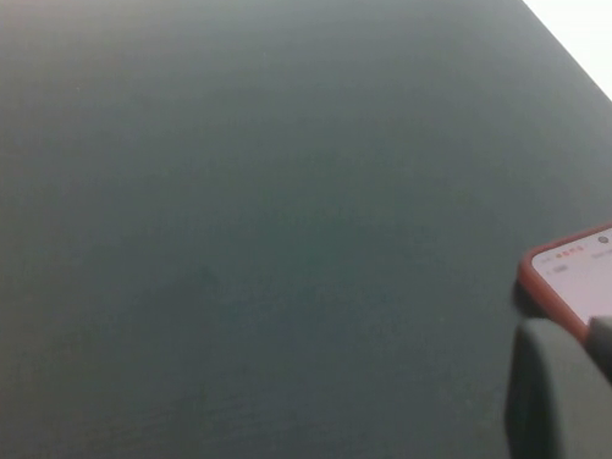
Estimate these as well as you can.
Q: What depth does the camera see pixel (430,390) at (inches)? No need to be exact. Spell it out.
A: Twelve inches.
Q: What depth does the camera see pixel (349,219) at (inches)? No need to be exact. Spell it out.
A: Fifteen inches.
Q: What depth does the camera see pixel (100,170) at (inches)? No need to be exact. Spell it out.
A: Sixteen inches.
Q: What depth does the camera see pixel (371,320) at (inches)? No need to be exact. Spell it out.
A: Thirteen inches.
